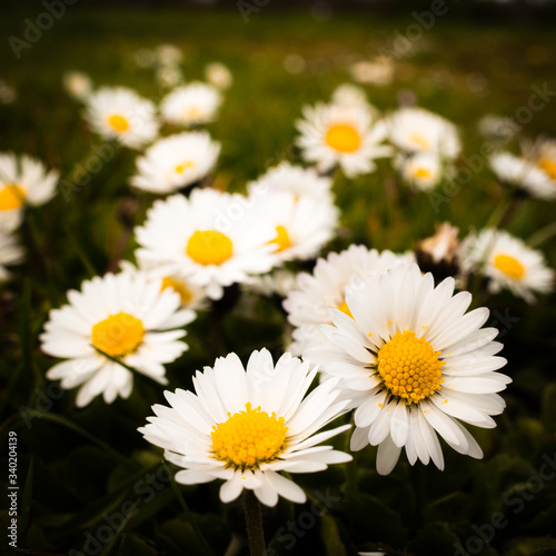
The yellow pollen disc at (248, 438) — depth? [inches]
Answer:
3.2 in
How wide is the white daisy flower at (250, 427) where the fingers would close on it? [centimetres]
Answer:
2.2 cm
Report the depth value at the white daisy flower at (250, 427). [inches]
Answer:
3.3 in
